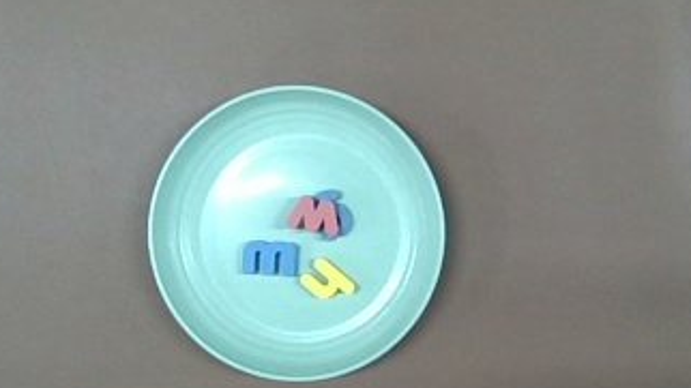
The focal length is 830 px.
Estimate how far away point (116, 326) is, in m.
0.591
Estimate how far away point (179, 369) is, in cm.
59.3
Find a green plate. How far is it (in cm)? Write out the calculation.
Location: (290, 183)
Endpoints: (149, 233), (443, 233)
Apparent size = 443 − 149 = 294 px
True size ≈ 19.9 cm
Depth = focal length × true size / apparent size = 830 × 19.9 / 294 = 56.2 cm
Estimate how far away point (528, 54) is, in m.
0.579
